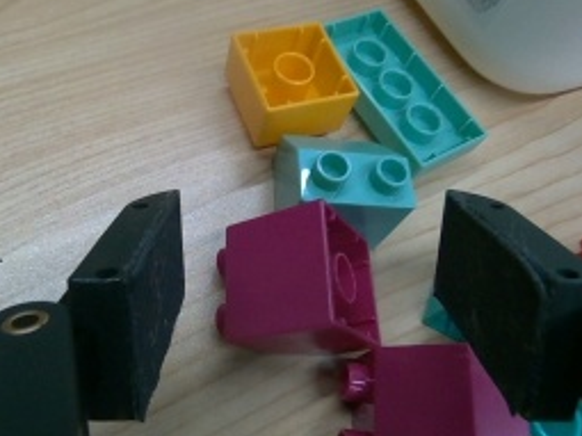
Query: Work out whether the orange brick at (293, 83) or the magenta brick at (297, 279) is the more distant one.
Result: The orange brick.
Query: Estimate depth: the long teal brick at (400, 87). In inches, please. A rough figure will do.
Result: 7 in.
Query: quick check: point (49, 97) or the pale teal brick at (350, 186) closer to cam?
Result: The pale teal brick at (350, 186).
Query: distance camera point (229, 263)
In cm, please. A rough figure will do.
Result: 13 cm.
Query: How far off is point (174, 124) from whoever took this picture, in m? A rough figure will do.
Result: 0.16 m.
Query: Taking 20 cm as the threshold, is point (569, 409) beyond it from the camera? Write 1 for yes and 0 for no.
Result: 0
